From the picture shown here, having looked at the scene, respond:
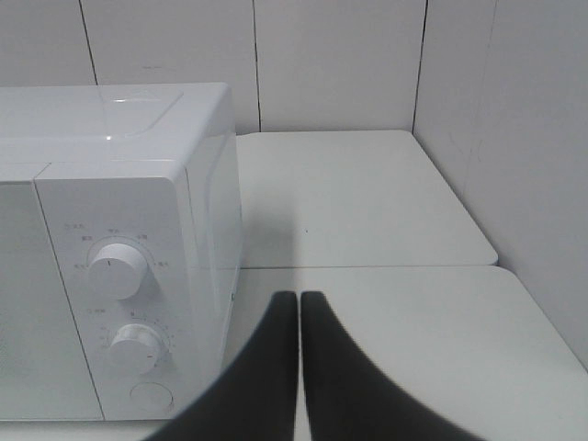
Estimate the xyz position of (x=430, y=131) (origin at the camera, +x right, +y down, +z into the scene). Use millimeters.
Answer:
(261, -138, 884)

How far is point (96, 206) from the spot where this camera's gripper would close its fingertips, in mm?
226

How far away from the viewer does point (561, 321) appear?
49.6 cm

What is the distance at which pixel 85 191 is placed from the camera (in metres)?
0.298

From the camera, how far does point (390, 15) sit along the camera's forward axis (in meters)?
0.880

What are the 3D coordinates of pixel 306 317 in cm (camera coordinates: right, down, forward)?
(0.3, 2.6, 10.3)

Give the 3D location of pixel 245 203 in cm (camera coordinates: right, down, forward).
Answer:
(-8.0, -0.1, 75.4)

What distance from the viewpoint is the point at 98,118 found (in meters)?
0.400

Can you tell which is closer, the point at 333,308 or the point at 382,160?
the point at 333,308

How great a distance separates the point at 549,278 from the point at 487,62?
306 mm

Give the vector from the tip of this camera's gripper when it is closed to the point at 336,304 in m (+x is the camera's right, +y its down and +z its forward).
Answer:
(0.049, 0.087, 0.418)

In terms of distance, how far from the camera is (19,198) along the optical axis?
299 millimetres

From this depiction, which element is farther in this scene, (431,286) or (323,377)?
(431,286)

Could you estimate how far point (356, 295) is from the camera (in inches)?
21.76

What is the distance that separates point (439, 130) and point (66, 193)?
2.252ft

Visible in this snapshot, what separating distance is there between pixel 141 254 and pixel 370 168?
0.617 m

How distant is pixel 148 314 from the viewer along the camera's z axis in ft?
1.146

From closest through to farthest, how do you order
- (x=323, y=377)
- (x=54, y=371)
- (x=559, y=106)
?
1. (x=323, y=377)
2. (x=54, y=371)
3. (x=559, y=106)

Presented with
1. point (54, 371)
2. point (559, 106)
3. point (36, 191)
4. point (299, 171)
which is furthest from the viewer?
point (299, 171)

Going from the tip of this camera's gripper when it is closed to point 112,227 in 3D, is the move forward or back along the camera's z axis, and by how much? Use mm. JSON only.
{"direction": "forward", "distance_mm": 191}

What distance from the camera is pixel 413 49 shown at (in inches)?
35.75

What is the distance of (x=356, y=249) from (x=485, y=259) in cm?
17.0

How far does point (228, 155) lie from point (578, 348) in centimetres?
41.0

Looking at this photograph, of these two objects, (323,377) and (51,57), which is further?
(51,57)

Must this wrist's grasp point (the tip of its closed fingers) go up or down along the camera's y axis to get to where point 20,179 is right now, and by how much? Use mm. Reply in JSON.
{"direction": "up", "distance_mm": 47}

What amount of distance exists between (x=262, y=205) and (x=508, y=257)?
0.368 metres

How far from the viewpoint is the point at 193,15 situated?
871 millimetres
